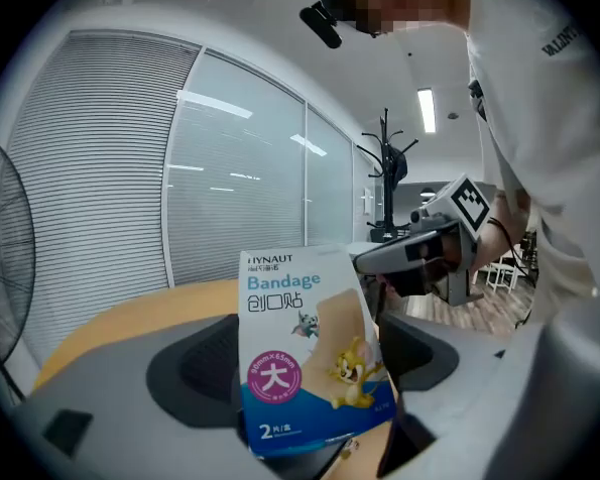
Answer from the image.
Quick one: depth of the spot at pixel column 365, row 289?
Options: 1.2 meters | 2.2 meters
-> 2.2 meters
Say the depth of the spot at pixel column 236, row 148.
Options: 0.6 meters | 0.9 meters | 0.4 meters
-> 0.9 meters
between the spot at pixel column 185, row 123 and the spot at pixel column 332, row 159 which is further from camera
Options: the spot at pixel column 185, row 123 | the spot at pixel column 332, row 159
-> the spot at pixel column 332, row 159
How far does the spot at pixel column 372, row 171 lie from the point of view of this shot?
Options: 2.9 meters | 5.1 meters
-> 2.9 meters
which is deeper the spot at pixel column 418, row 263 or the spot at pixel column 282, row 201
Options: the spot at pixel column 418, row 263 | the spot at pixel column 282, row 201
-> the spot at pixel column 282, row 201
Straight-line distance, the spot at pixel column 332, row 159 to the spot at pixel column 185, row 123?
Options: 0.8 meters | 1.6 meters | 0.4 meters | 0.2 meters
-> 1.6 meters
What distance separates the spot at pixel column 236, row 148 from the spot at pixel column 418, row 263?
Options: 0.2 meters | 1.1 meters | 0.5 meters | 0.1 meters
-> 1.1 meters
